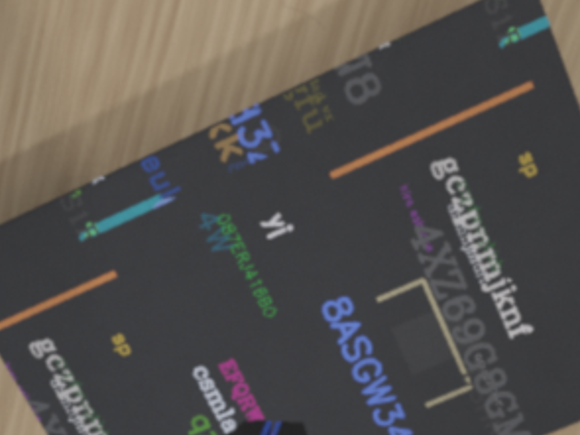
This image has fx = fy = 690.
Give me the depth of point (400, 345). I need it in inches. 8.9
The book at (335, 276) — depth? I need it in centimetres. 22.4
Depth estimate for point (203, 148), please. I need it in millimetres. 223
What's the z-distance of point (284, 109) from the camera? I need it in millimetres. 218
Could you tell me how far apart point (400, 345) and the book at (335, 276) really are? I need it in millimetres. 32
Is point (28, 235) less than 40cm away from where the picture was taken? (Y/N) Y
